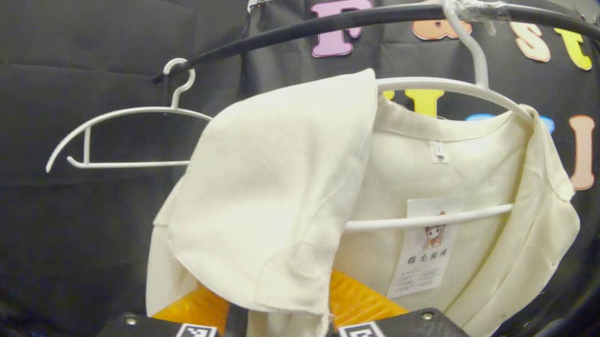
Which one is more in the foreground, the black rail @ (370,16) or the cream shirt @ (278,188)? the cream shirt
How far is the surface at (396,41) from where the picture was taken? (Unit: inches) 33.4 inches
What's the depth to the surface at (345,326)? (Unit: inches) 3.2 inches
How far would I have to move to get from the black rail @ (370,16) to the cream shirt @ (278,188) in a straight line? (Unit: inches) 8.2 inches
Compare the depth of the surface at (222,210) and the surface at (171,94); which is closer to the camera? the surface at (222,210)
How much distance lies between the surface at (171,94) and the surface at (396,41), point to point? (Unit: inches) 35.7 inches
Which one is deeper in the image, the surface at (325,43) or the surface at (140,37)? the surface at (325,43)
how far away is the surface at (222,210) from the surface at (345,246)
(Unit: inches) 3.7 inches
